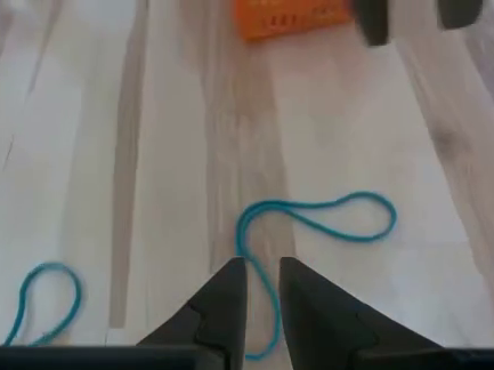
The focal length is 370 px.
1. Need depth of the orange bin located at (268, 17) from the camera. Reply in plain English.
The depth is 248 millimetres.
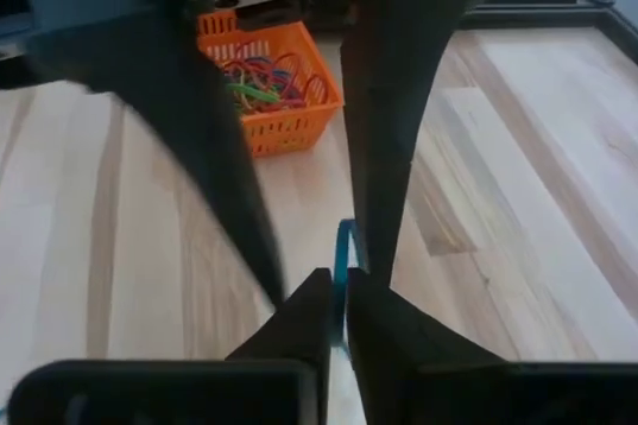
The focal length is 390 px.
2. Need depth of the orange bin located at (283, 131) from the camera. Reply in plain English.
The depth is 295 millimetres.
